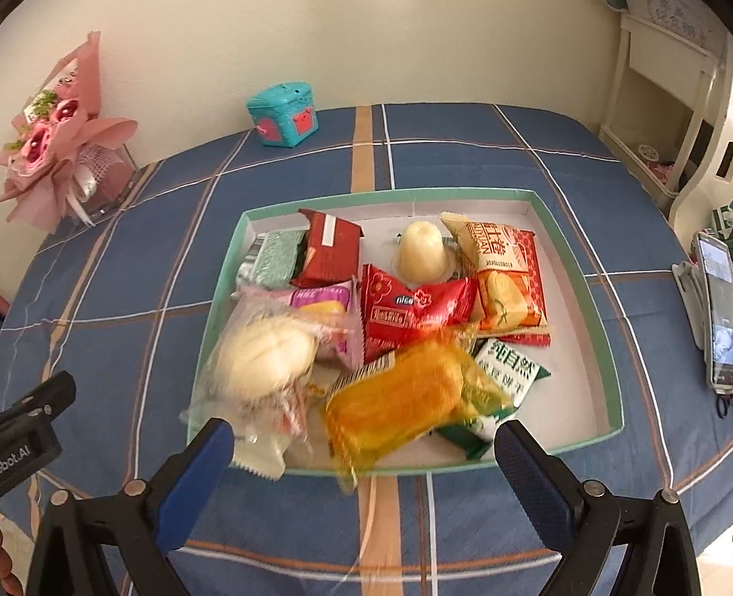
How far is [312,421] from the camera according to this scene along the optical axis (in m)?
0.19

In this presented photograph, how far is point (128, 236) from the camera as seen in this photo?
35.8 centimetres

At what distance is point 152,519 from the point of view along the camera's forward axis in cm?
4.7

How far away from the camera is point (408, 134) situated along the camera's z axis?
388mm

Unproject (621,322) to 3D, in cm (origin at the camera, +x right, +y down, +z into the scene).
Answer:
(22.3, 1.5, 20.8)

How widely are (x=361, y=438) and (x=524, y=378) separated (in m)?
0.10

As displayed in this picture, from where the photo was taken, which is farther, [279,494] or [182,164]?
[182,164]

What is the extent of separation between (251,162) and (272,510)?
42.1 cm

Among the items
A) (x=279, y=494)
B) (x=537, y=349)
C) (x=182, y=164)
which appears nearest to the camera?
(x=279, y=494)

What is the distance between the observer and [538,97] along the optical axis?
42.8cm

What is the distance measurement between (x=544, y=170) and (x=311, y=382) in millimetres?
365

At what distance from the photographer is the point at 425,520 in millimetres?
152

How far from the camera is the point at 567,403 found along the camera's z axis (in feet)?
0.59

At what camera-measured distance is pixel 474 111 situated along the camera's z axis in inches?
17.07

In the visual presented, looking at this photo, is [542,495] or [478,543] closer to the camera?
[542,495]

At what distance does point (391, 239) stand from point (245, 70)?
417 mm

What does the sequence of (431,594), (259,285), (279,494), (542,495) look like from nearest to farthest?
(542,495), (431,594), (279,494), (259,285)

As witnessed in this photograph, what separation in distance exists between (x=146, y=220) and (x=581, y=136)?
2.309 ft

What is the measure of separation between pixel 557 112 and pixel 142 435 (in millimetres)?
773

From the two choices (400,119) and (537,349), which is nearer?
(537,349)

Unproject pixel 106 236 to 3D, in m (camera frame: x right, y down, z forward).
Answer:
(-0.420, -0.113, 0.375)

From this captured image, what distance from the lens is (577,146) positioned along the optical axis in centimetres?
37.1

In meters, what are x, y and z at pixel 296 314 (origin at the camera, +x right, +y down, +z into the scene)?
(-0.044, 0.010, 0.194)
